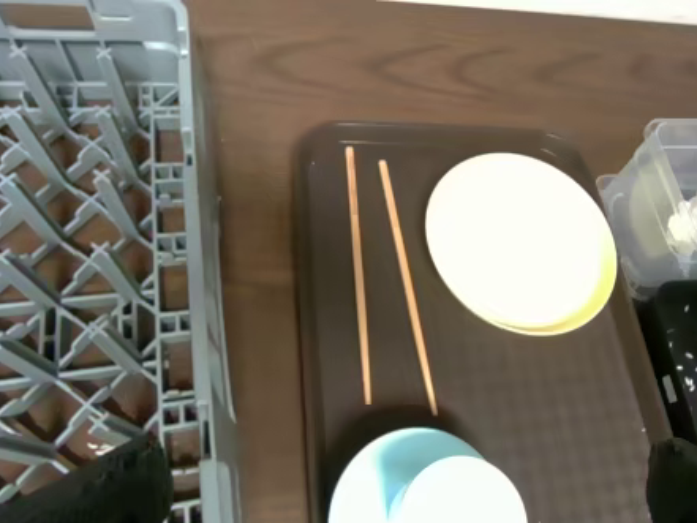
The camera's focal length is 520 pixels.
Input: Is the black tray located at (x=550, y=403) on the gripper's right or left side?
Output: right
Input: The black tray located at (x=550, y=403): still ahead of the fingertips after they advance 100 mm in the direction they face? Answer yes or no.
Output: yes
